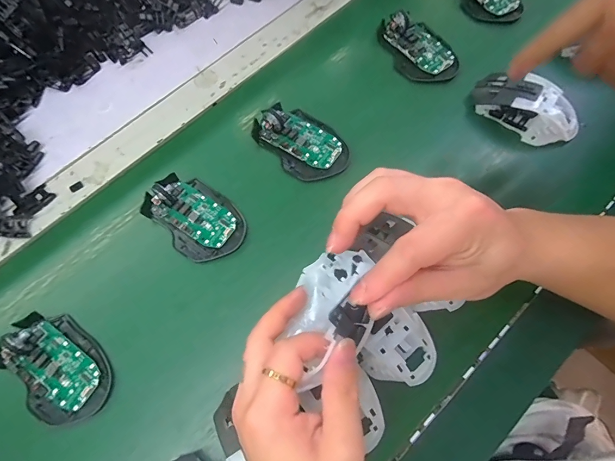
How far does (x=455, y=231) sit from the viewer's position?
20.4 centimetres

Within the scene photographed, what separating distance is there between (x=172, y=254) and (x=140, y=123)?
18.1 centimetres

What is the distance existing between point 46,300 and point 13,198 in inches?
5.06

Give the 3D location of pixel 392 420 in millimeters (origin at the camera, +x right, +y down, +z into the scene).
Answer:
(83, 186, 349)

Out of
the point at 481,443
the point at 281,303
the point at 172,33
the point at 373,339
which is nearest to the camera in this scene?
the point at 281,303

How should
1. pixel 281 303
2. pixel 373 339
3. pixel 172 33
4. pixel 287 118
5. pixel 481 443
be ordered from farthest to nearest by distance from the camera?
pixel 172 33 → pixel 287 118 → pixel 481 443 → pixel 373 339 → pixel 281 303

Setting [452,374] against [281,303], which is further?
[452,374]

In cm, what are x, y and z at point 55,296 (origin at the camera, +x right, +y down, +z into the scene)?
(-25.8, 6.8, 35.3)

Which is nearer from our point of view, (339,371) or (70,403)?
(339,371)

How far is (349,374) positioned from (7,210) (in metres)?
0.405

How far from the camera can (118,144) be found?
419mm

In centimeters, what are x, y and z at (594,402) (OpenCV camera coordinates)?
(32.9, 19.8, 41.8)

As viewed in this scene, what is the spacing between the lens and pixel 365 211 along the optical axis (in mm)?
221

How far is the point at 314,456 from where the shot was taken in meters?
0.202

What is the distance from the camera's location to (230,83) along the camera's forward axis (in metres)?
0.449

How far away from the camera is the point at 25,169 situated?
15.75 inches

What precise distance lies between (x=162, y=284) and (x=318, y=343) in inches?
7.86

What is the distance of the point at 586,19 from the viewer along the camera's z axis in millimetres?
260

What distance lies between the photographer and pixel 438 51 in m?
0.448

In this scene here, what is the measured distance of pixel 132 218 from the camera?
387mm

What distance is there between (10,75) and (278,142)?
34.4 cm

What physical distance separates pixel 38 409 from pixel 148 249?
0.561 feet

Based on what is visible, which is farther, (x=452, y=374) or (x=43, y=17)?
(x=43, y=17)
